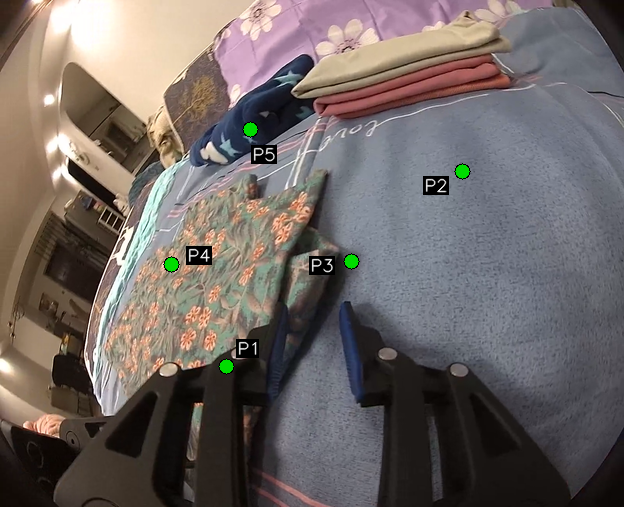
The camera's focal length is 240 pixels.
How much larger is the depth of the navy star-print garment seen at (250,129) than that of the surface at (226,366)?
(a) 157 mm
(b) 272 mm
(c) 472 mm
b
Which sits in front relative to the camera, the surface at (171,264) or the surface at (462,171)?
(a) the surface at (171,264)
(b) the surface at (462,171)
b
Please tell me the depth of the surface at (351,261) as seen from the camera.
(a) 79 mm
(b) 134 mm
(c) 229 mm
b
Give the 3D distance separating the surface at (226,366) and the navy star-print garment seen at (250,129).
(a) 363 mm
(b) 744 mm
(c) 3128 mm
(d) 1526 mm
a
